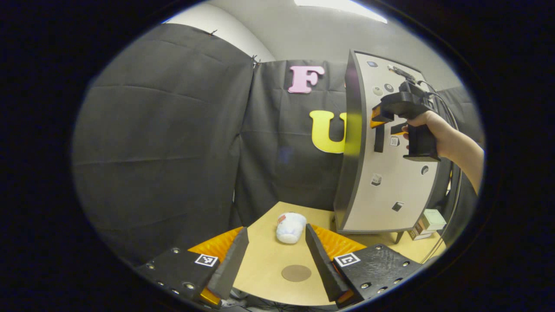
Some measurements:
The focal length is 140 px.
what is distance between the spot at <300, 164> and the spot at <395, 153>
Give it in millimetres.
Around 668 mm.

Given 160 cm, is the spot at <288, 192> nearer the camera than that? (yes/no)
yes

